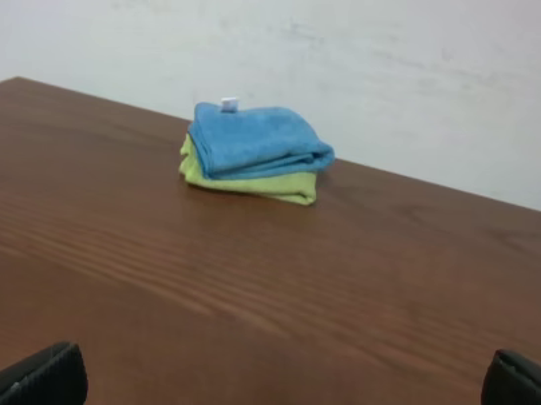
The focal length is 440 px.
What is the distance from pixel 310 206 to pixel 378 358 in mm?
215

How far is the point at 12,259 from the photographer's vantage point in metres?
0.352

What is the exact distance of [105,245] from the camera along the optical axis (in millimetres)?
386

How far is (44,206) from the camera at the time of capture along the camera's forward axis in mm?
421

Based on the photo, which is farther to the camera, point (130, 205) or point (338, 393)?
point (130, 205)

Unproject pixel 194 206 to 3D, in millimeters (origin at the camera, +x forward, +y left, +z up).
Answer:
(462, 79, -4)

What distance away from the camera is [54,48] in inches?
27.88

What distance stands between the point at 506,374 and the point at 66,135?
22.62 inches

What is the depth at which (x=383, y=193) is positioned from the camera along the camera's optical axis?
557 mm

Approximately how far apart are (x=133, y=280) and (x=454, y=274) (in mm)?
304

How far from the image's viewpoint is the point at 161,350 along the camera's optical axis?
0.978 feet

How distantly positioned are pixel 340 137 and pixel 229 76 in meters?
0.188

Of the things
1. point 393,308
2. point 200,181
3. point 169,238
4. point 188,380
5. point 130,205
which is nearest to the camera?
point 188,380

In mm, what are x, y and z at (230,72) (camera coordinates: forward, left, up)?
(650, 58, 192)

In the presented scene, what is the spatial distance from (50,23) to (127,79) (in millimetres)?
146

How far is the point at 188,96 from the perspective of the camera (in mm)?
685

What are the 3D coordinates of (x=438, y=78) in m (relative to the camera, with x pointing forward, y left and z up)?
(0.581, -0.226, 0.167)

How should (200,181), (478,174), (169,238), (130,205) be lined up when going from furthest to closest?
(478,174) > (200,181) > (130,205) > (169,238)

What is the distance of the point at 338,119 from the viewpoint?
25.16 inches

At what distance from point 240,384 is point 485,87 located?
1.641ft

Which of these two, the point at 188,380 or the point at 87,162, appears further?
the point at 87,162

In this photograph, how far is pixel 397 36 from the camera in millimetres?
573

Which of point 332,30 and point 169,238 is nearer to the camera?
point 169,238
